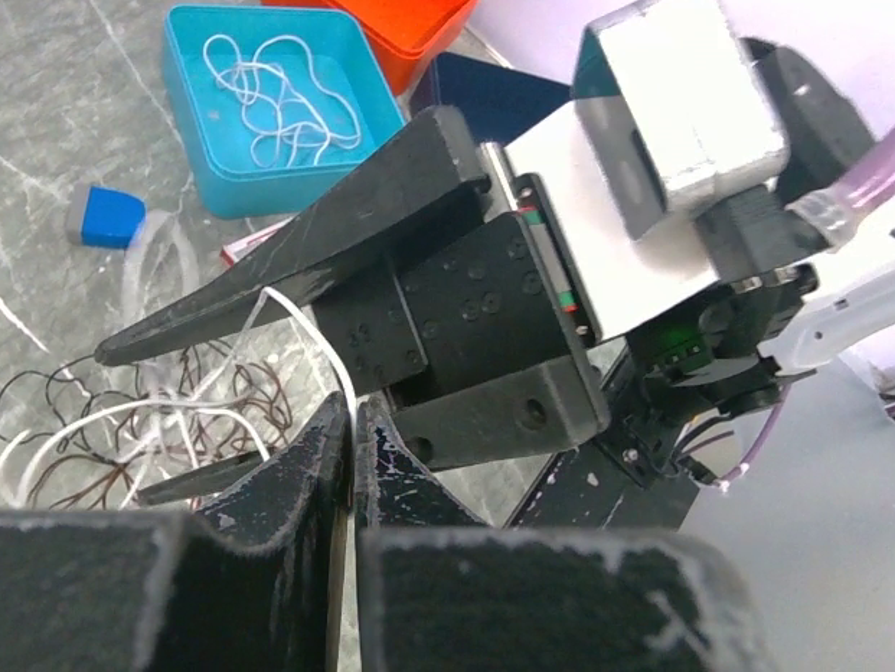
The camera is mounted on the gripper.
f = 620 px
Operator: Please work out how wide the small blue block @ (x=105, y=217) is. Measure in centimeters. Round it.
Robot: About 5 centimetres.
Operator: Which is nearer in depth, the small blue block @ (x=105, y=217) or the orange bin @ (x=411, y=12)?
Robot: The small blue block.
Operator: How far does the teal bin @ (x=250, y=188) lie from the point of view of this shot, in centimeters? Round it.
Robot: About 50 centimetres.
